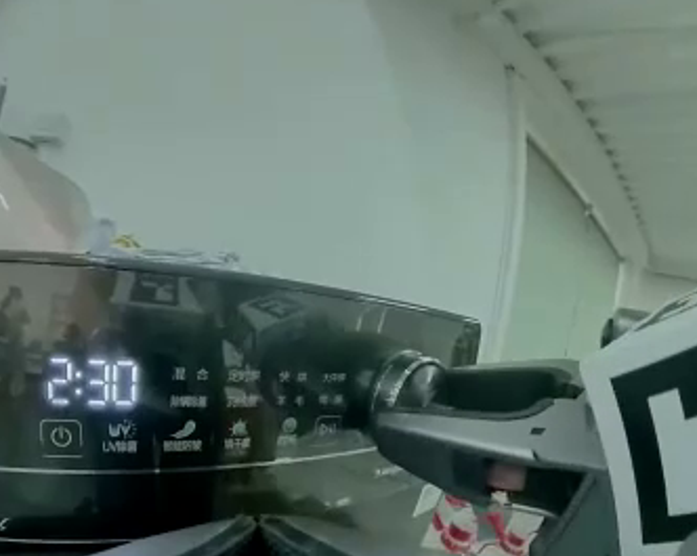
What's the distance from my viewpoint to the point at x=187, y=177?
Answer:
Roughly 785 mm.
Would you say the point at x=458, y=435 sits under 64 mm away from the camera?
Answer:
No.
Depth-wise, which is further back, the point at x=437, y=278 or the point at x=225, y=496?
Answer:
The point at x=437, y=278.
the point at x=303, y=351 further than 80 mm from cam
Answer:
Yes.
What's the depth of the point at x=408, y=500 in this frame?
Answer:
Roughly 219 mm.
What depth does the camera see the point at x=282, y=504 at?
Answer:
Roughly 142 mm.
